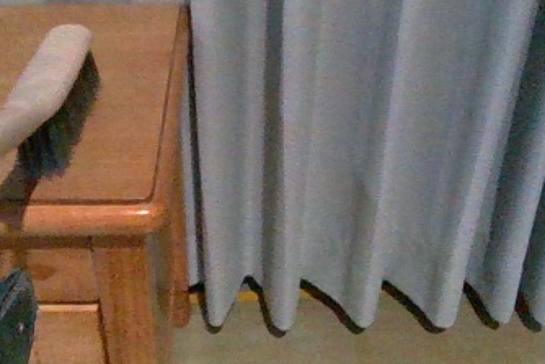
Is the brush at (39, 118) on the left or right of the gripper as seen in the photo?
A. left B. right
A. left
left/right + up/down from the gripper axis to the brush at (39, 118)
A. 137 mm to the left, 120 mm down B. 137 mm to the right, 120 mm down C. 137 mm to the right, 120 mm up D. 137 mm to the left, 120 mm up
A. 137 mm to the left, 120 mm down
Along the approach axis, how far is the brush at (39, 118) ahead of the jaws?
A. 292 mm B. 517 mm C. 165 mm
A. 292 mm
